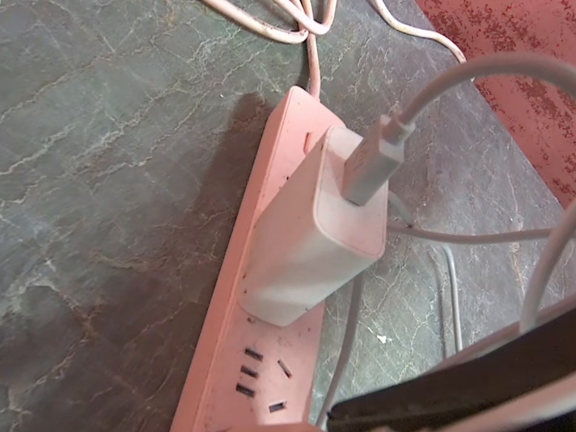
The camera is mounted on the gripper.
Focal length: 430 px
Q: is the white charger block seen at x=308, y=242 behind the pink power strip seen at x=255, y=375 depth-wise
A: no
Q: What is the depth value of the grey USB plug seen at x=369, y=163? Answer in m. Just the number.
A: 0.122
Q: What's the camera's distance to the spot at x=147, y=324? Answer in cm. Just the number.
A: 16.7
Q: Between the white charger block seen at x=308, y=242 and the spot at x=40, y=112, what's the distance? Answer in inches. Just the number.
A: 5.1
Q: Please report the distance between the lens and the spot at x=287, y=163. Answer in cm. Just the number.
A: 21.4
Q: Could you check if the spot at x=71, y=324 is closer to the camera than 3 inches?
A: no
